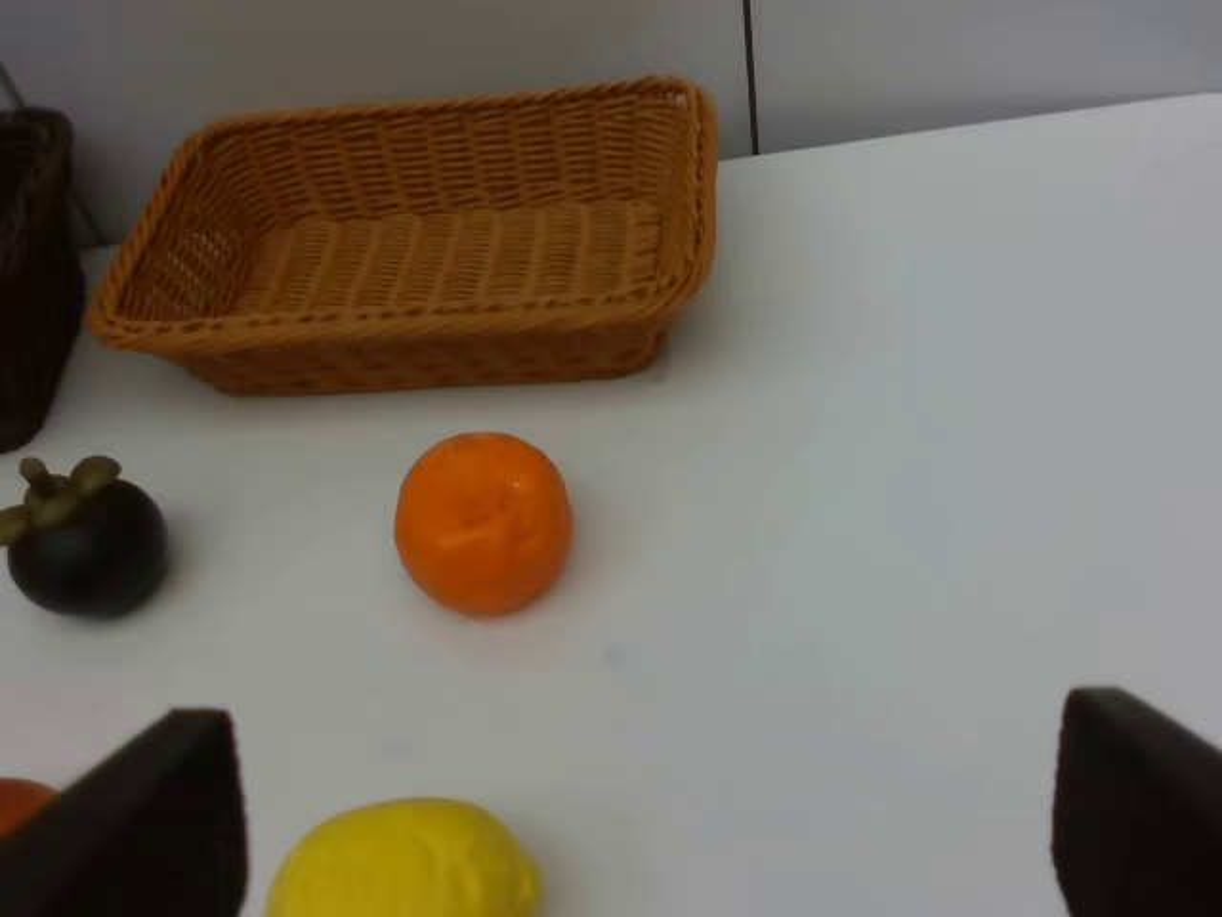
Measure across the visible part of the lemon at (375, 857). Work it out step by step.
Actual size: about 7.2 cm
Opposite edges: (289, 857), (527, 857)
Size in pixels = 527 - 289 = 238 px
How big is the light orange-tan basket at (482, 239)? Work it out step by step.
Actual size: about 28.4 cm
Opposite edges: (107, 276), (713, 219)
Size in pixels = sqrt((713 - 107)^2 + (276 - 219)^2) = 609 px
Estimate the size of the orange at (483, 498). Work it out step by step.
Actual size: about 7.4 cm
Opposite edges: (483, 432), (483, 616)
Size in pixels = 616 - 432 = 184 px
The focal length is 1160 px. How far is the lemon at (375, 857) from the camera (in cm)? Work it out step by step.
Distance from the camera = focal length * actual size / size in pixels = 1160 * 7.2 / 238 = 35.1 cm
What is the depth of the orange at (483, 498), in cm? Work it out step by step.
Distance from the camera = focal length * actual size / size in pixels = 1160 * 7.4 / 184 = 46.7 cm
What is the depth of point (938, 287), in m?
0.577
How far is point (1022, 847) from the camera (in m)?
0.385
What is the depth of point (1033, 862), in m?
0.381
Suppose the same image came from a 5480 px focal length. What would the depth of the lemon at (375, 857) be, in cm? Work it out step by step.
Distance from the camera = focal length * actual size / size in pixels = 5480 * 7.2 / 238 = 165.8 cm
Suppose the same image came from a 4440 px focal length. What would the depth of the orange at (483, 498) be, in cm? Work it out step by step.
Distance from the camera = focal length * actual size / size in pixels = 4440 * 7.4 / 184 = 178.6 cm
